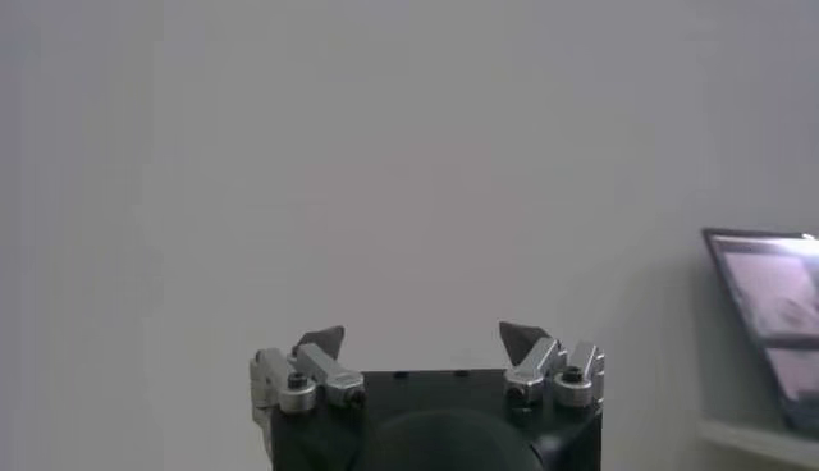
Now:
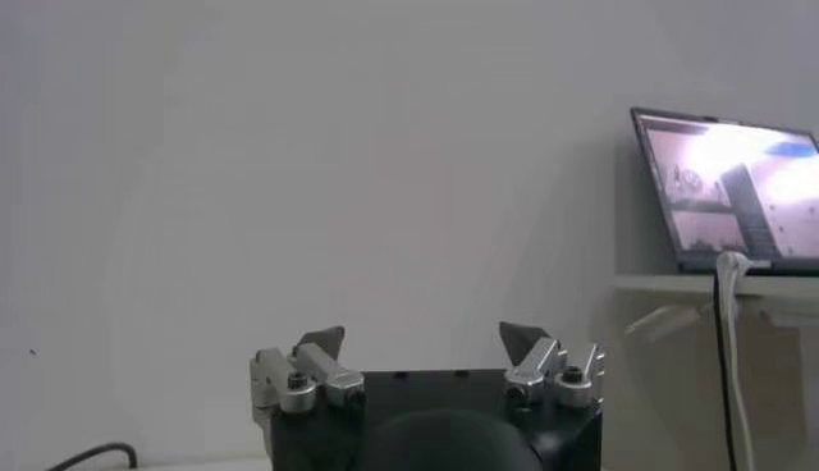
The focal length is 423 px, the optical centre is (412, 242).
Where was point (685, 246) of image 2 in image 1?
[790, 393]
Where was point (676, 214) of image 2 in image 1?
[772, 352]
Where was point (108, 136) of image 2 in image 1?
[188, 272]
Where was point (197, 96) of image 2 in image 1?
[268, 234]
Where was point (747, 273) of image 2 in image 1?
out of view
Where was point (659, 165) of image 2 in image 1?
[744, 294]
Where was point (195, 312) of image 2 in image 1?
[247, 446]
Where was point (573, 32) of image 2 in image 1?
[634, 154]
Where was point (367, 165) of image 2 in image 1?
[423, 296]
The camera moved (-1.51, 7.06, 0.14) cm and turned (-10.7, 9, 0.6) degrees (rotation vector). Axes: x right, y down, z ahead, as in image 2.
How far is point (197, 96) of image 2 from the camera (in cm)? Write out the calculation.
Same point in image 1: (268, 234)
Lens distortion: small
Corrected for the turn = (268, 234) rotated by (10.7, -9, -0.6) degrees = (184, 152)
Shift in y = 152 - 96 = 56 px
Pixels from centre = 152 - 242 = -90 px
Depth = (focal length * move down - pixels from centre * move ahead) / shift = (423 * 7.06 - (-90) * 0.14) / 56 = (2986.38 - (-12.6)) / 56 = 2998.98 / 56 = 53.6 cm
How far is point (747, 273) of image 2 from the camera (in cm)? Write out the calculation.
Same point in image 1: out of view, so can't triangulate
Estimated depth: about 45.4 cm
